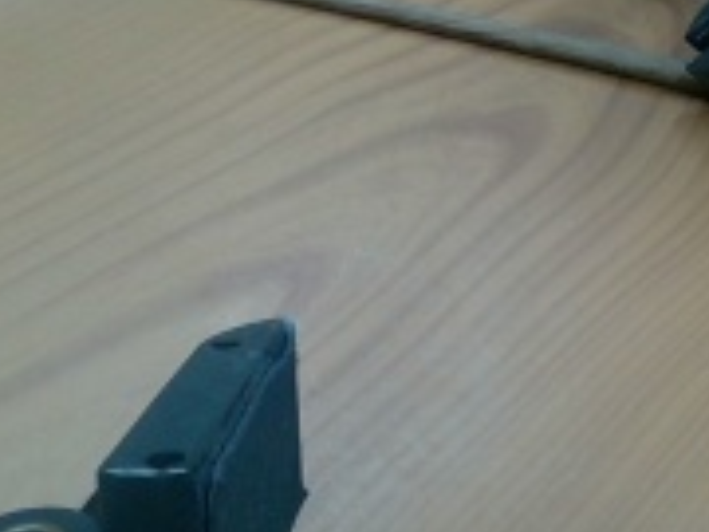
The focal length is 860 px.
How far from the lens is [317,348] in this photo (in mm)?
183

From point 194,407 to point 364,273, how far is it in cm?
11.6

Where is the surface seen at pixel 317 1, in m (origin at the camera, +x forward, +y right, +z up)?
(0.254, -0.010, 0.075)

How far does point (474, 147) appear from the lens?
22.1cm

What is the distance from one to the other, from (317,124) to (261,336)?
0.134m

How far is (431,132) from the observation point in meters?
0.224

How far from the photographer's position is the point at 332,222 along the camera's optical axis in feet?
0.670

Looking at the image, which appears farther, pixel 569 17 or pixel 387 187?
pixel 569 17

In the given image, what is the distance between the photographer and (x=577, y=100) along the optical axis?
23.4 centimetres

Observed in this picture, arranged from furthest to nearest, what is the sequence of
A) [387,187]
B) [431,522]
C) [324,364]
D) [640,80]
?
1. [640,80]
2. [387,187]
3. [324,364]
4. [431,522]

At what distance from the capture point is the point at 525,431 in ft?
0.562

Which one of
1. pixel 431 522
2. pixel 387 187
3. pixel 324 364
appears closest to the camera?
pixel 431 522

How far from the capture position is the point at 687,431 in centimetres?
17.2

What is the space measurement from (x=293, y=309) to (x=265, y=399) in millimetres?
101

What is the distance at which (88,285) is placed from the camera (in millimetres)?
191

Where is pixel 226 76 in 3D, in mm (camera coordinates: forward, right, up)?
(234, -33, 49)

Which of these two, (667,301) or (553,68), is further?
(553,68)

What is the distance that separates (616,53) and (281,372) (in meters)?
0.183

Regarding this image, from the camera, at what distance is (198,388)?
8.6cm

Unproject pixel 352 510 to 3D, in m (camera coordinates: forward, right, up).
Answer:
(0.160, 0.000, -0.047)

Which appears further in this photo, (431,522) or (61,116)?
(61,116)

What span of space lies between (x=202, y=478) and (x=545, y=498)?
0.351 ft

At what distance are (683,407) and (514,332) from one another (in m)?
0.040
